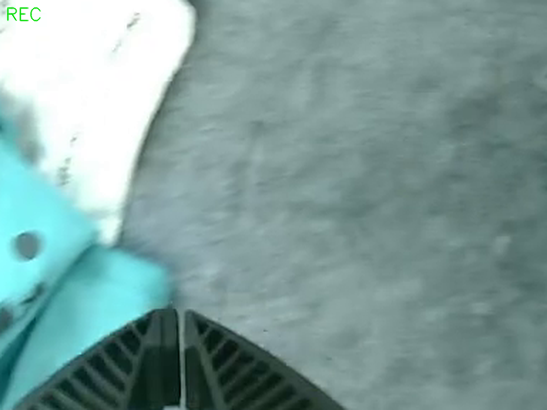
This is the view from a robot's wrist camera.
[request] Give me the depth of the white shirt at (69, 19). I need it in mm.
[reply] 223
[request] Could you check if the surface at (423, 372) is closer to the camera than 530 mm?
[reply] yes
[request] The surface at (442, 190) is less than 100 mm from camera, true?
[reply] no
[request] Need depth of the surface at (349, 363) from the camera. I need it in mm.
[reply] 231
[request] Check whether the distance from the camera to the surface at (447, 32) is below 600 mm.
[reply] yes
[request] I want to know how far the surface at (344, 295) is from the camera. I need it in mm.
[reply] 232
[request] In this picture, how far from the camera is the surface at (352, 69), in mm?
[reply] 233
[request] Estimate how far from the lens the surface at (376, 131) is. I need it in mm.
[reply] 232
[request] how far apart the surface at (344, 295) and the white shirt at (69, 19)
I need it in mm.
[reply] 138
